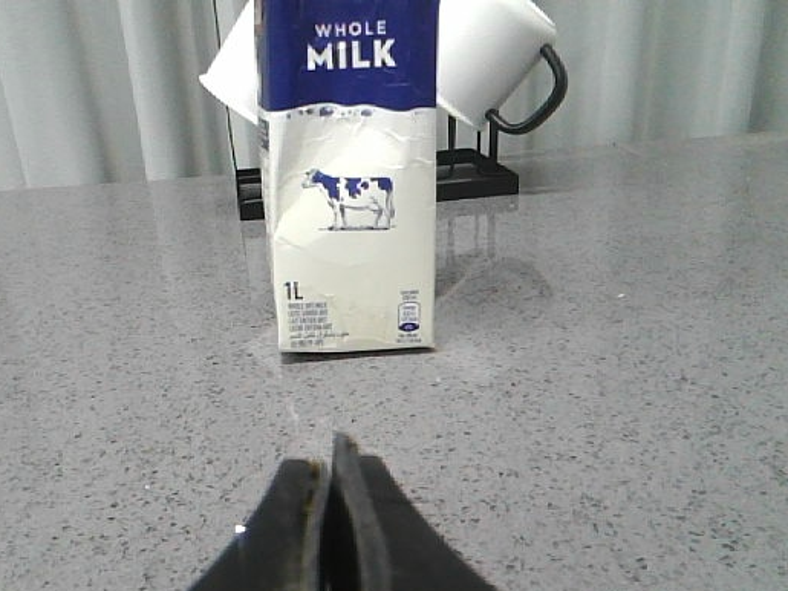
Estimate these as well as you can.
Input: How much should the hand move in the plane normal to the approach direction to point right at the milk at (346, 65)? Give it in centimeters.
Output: 1.2 cm to the right; 6.7 cm up
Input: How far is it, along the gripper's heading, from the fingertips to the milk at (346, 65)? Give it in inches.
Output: 8.7 in
